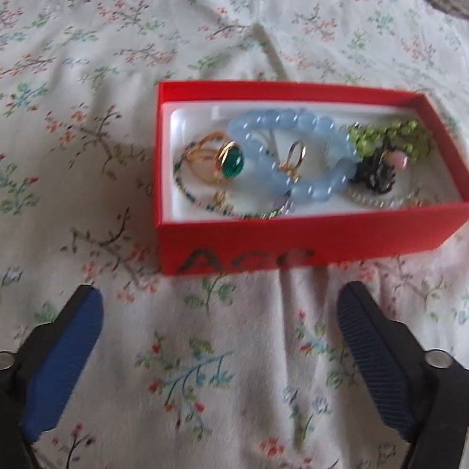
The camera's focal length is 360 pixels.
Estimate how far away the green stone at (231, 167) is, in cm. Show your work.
True span ≈ 1.6 cm
Edge pixels: (226, 178), (240, 149)
Span in the image = √((240 − 226)² + (178 − 149)²) = 32 px
Distance from the camera = focal length × true span / span in the image = 360 × 1.6 / 32 = 18.0 cm
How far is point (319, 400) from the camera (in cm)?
15.1
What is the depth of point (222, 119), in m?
0.200
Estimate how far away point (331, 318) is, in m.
0.179
